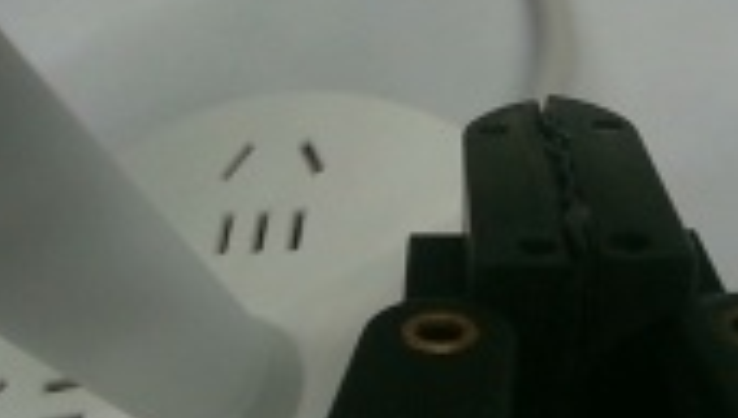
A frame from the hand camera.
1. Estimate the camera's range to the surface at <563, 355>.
roughly 3.0 inches
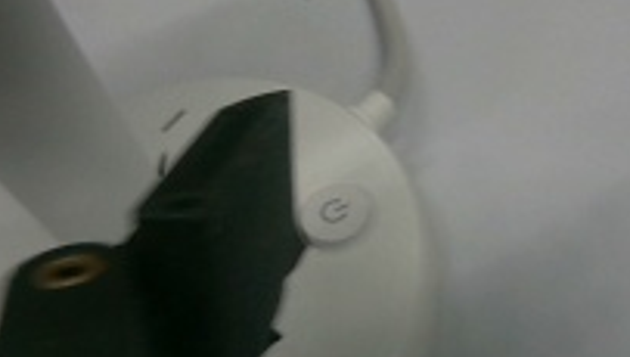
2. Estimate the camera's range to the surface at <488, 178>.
roughly 7.2 inches
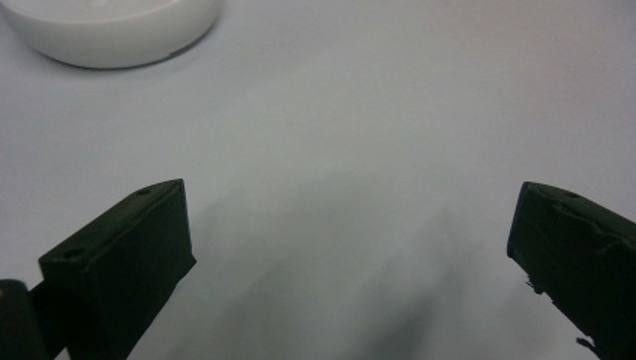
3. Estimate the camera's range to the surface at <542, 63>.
roughly 8.1 inches
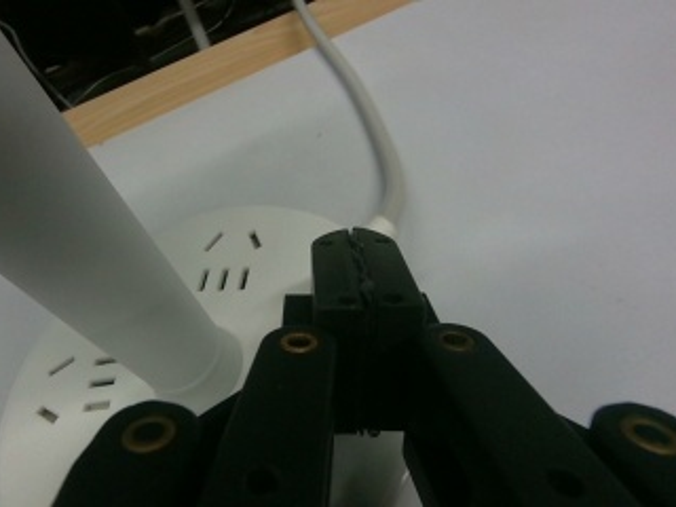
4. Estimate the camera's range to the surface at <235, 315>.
roughly 4.9 inches
